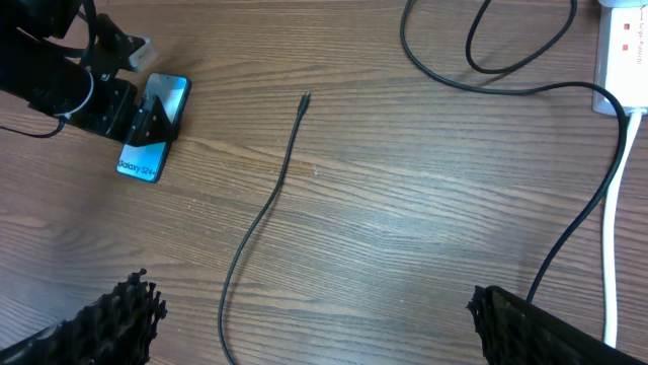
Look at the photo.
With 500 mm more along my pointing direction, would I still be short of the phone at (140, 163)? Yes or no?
no
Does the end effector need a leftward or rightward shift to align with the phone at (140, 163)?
left
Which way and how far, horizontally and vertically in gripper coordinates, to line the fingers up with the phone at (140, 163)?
left 256 mm, down 97 mm
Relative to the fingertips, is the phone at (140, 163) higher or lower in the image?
higher
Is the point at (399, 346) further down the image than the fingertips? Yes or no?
yes
